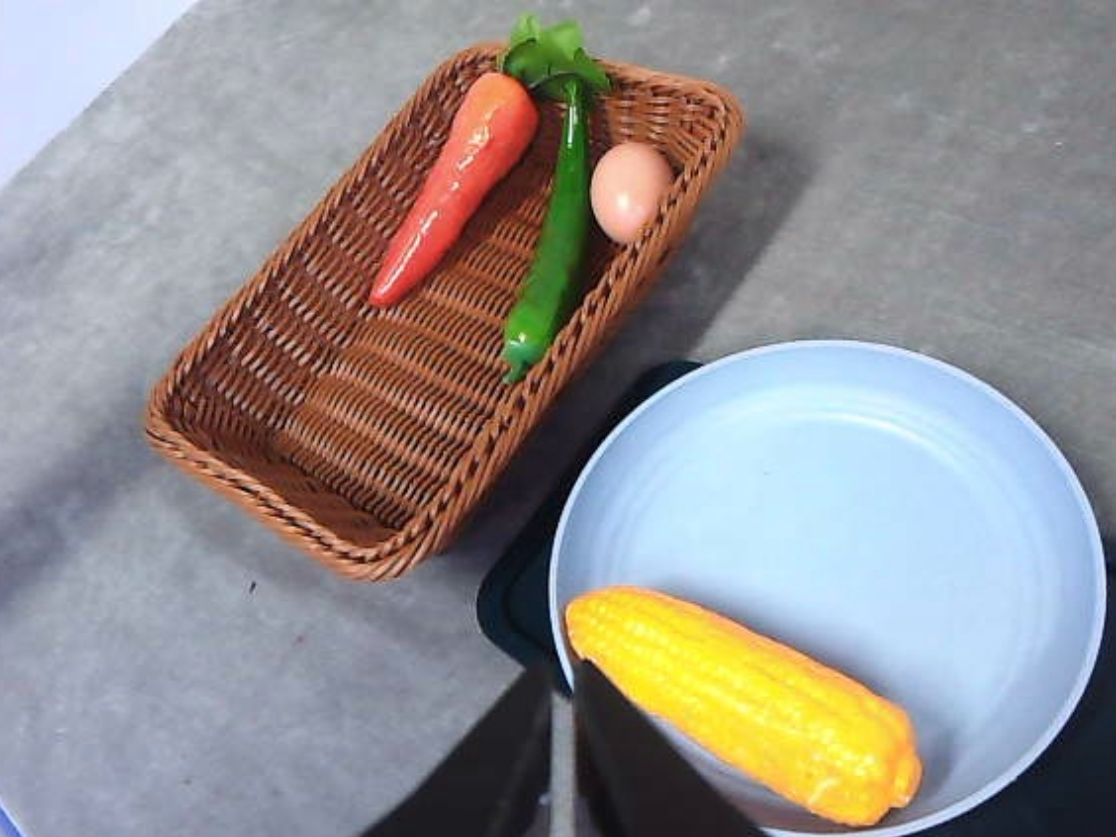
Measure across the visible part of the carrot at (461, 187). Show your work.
Actual size ≈ 12.2 cm
Edge pixels: (411, 287), (516, 81)
Size in the image = sqrt((516 - 411)^2 + (287 - 81)^2) = 231 px
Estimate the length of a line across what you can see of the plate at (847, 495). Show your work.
Actual size ≈ 19.6 cm
Edge pixels: (626, 418), (1052, 740)
Size in the image = sqrt((1052 - 626)^2 + (740 - 418)^2) = 534 px
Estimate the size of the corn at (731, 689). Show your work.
Actual size ≈ 13.4 cm
Edge pixels: (572, 601), (915, 791)
Size in the image = sqrt((915 - 572)^2 + (791 - 601)^2) = 392 px
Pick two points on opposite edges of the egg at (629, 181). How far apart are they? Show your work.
Actual size ≈ 5.1 cm
Edge pixels: (604, 233), (648, 144)
Size in the image = sqrt((648 - 604)^2 + (233 - 144)^2) = 99 px
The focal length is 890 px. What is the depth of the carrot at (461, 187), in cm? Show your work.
Depth = focal length * actual size / size in the image = 890 * 12.2 / 231 = 47.0 cm
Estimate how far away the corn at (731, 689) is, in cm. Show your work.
Depth = focal length * actual size / size in the image = 890 * 13.4 / 392 = 30.4 cm
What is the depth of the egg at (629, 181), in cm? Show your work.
Depth = focal length * actual size / size in the image = 890 * 5.1 / 99 = 45.8 cm
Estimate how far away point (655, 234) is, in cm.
40.0
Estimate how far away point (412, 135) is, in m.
0.503
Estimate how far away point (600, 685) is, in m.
0.109
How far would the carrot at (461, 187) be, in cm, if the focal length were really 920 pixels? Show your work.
Depth = focal length * actual size / size in the image = 920 * 12.2 / 231 = 48.6 cm
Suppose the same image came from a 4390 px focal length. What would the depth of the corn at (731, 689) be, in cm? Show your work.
Depth = focal length * actual size / size in the image = 4390 * 13.4 / 392 = 150.1 cm
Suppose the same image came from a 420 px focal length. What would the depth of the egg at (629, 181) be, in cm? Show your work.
Depth = focal length * actual size / size in the image = 420 * 5.1 / 99 = 21.6 cm
